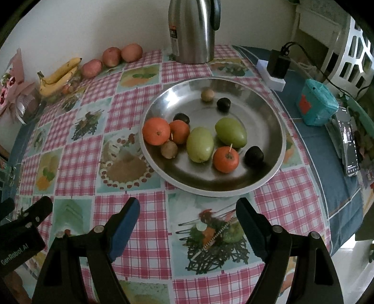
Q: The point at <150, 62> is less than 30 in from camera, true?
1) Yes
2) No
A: 1
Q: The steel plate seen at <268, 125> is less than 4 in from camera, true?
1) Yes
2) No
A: 2
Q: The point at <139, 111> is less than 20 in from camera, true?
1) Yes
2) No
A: 1
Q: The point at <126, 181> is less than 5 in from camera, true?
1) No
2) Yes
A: 1
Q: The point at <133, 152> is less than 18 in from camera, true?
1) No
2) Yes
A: 2
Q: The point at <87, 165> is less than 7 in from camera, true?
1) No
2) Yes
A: 1
